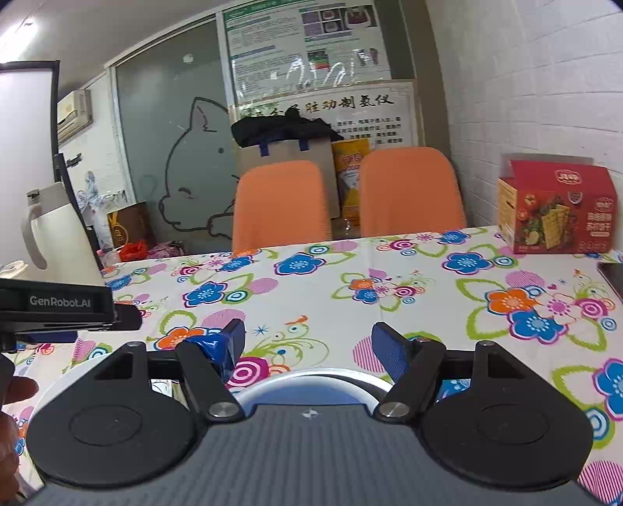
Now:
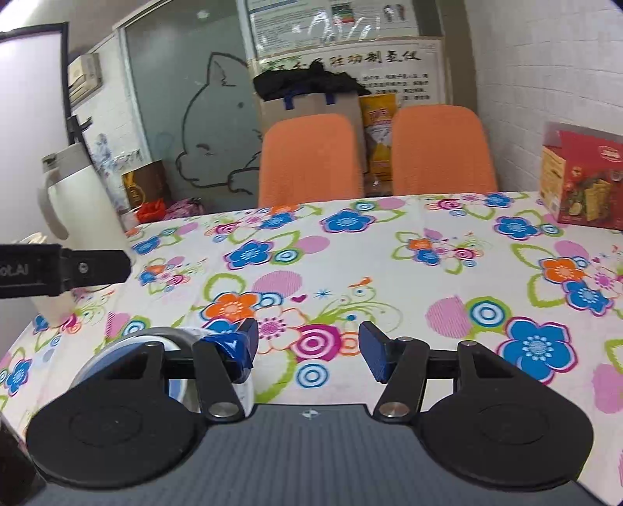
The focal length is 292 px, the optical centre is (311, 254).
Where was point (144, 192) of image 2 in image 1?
[128, 232]
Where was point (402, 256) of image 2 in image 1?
[342, 295]
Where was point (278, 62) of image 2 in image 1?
[257, 108]
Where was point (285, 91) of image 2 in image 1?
[261, 138]
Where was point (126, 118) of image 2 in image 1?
[113, 158]
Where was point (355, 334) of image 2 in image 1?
[281, 366]
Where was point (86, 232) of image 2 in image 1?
[64, 264]
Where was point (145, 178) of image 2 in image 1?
[129, 218]
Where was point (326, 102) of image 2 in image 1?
[299, 149]
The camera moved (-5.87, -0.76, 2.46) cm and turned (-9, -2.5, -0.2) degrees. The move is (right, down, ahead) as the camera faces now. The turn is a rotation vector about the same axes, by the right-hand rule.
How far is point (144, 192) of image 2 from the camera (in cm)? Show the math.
In image 1: (128, 232)
Lens distortion: too large to triangulate
Depth by eye ≈ 147.2 cm
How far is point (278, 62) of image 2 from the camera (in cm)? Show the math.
In image 1: (257, 108)
Lens distortion: too large to triangulate
Depth by eye ≈ 117.4 cm
